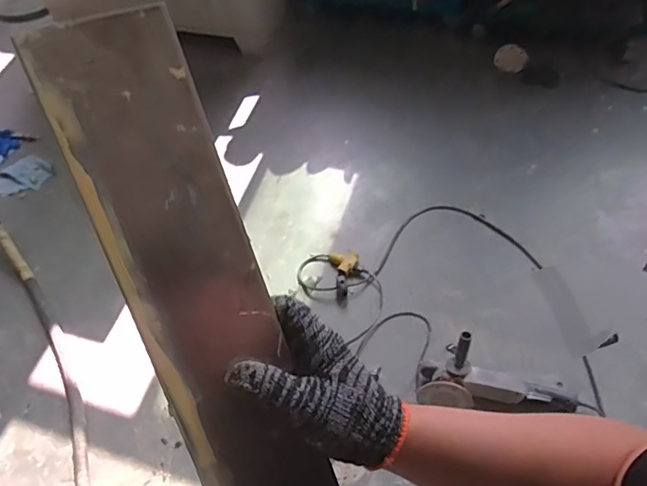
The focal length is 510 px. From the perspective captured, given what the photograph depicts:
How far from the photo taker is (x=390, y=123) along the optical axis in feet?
7.21

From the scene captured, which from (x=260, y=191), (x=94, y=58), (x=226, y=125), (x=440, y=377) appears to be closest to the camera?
(x=94, y=58)

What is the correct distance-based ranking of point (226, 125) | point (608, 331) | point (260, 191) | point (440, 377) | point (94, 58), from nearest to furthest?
point (94, 58), point (440, 377), point (608, 331), point (260, 191), point (226, 125)

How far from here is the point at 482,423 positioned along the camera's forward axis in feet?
1.14

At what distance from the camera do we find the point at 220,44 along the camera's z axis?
2.30 metres

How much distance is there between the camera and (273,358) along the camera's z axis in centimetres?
33.6

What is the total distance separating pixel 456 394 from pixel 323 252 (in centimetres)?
66.1

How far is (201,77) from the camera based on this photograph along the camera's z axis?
2.31 m

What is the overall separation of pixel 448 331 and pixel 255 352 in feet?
4.17

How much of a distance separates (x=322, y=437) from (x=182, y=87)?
0.23 m

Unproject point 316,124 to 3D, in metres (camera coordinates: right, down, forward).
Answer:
(-0.034, -0.489, 2.280)

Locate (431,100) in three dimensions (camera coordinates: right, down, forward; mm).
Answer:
(429, -551, 2157)

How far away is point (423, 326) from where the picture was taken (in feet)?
5.02

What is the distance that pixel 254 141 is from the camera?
7.140 feet

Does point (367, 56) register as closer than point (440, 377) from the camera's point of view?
No

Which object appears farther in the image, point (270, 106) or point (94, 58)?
point (270, 106)

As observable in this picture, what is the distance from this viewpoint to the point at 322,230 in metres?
1.76

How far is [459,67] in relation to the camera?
7.086ft

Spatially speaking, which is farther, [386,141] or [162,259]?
[386,141]

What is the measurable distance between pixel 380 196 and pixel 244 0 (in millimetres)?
993

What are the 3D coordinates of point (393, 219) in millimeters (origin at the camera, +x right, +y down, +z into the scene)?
(243, -69, 1816)

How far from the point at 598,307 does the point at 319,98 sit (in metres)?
1.38

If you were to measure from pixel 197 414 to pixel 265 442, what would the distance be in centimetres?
5.2
